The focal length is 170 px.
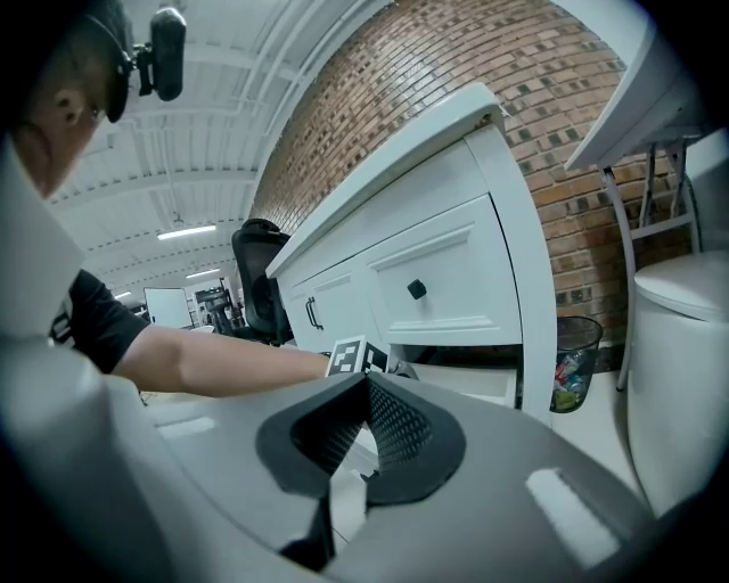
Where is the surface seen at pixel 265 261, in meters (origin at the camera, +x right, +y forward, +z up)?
(-0.639, 1.009, 0.183)

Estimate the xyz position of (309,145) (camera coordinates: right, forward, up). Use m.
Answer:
(-0.476, 1.166, 1.227)

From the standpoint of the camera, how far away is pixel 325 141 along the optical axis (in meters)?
1.029

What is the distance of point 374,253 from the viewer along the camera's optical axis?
0.356 m

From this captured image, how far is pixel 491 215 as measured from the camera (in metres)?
0.194

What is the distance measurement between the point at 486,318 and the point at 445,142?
273mm

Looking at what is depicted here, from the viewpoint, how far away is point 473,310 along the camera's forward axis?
0.798 ft

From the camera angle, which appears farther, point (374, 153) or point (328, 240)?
point (328, 240)

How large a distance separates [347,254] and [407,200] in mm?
197

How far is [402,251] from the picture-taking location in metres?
0.307

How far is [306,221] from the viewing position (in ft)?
1.458

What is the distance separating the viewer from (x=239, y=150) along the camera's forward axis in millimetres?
1854

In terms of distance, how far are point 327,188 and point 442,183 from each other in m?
1.147

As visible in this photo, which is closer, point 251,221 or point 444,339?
point 444,339

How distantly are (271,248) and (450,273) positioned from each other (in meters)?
1.126

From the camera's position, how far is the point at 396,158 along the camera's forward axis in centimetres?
22.9

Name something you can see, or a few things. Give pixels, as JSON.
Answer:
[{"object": "bin", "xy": [575, 355]}]

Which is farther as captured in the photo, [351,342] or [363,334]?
[363,334]
